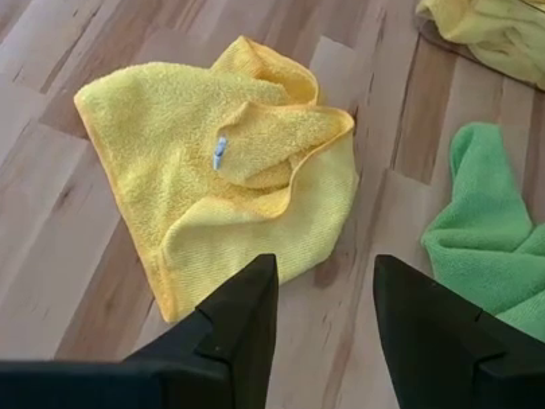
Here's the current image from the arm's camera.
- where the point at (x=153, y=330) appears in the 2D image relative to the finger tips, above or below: below
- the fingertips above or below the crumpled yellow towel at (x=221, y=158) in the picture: below
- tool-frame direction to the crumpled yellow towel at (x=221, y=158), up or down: down
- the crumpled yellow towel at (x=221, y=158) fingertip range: 213 mm
